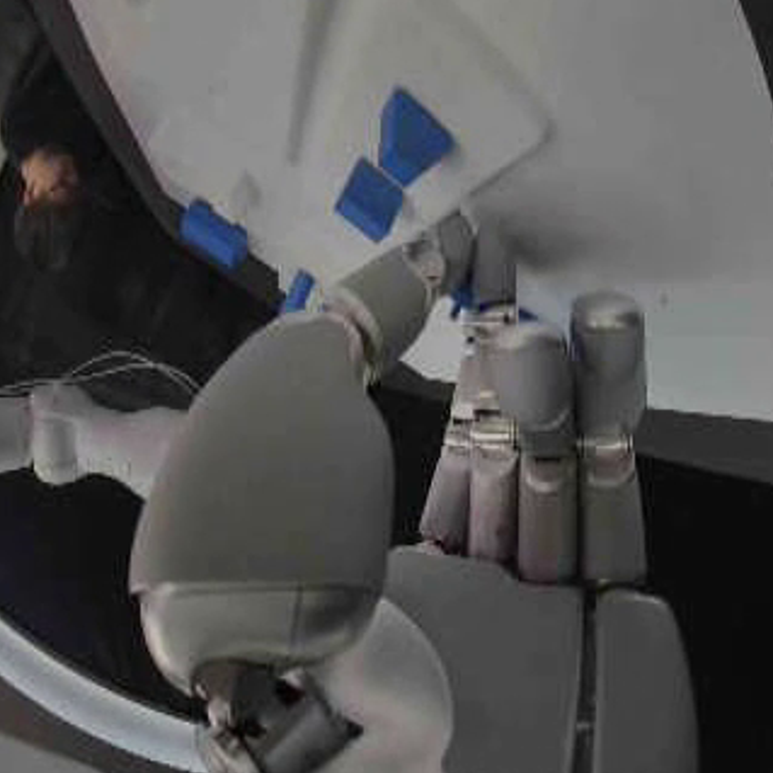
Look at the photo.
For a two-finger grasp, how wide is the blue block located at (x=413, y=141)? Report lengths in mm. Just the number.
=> 18
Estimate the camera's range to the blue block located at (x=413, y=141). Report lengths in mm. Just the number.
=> 79
